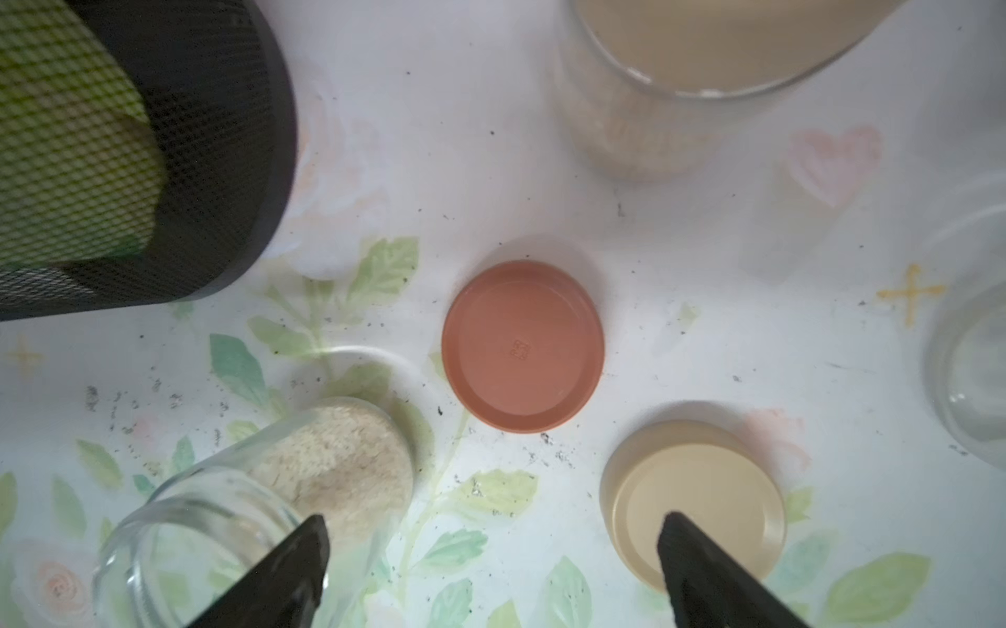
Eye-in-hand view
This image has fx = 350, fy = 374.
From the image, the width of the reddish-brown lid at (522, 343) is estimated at 0.080 m.
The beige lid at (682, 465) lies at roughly 0.168 m from the camera.
